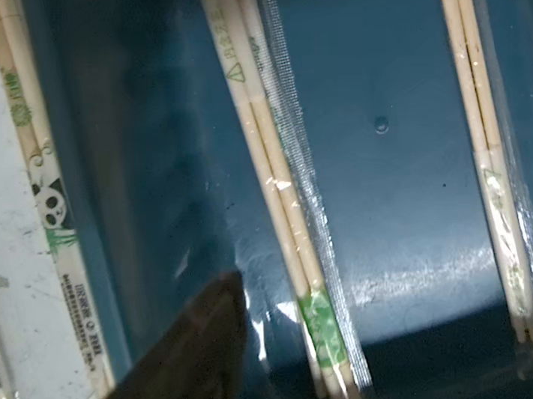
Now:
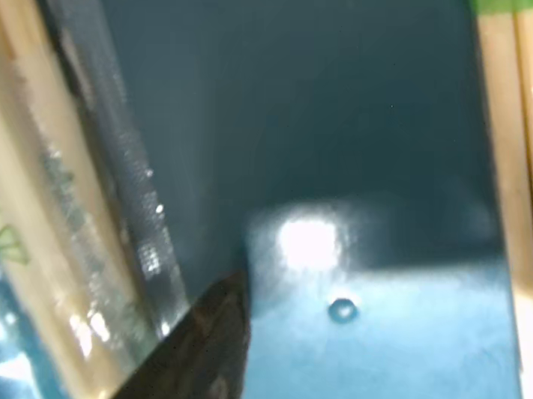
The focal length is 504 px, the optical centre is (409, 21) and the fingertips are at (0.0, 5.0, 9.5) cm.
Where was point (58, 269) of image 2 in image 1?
[255, 87]
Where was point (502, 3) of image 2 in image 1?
out of view
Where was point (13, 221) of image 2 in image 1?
[239, 61]
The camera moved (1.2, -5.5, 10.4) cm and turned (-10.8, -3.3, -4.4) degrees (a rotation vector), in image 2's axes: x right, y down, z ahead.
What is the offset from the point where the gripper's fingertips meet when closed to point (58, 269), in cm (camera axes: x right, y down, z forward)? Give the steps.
Match in image 1: (255, 87)
Lens distortion: small
With the camera's turn undone = (255, 87) rotated by (10.8, 3.3, 4.4) degrees = (286, -19)
Parallax in y = -19 - 269 = -288 px
Pixels from centre = -19 - 21 = -40 px
Depth = (focal length × move down - pixels from centre × move ahead) / parallax = (504 × (-5.5) - (-40) × 10.4) / (-288) = (-2772 - (-416)) / (-288) = -2356 / (-288) = 8.2 cm
Right of the camera ≈ -5.7 cm
Down from the camera ≈ 3.8 cm
Offset = (right, down, depth) - fingertips = (-5.7, 3.8, 8.2) - (0.0, 5.0, 9.5) = (-5.7, -1.2, -1.3) cm
Is that point where the fingertips would close? no
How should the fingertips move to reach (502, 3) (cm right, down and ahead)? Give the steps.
Match in image 1: out of view, so can't triangulate
Estimated depth ≈ 8.1 cm
Right of the camera = (x - centre x) × depth / focal length = (502 - 409) × 8.1 / 504 = 1.5 cm
Down from the camera = (y - centre y) × depth / focal length = (3 - 21) × 8.1 / 504 = -0.3 cm
Offset = (right, down, depth) - fingertips = (1.5, -0.3, 8.1) - (0.0, 5.0, 9.5) = (1.5, -5.3, -1.4) cm
Is that point where the fingertips would close? no
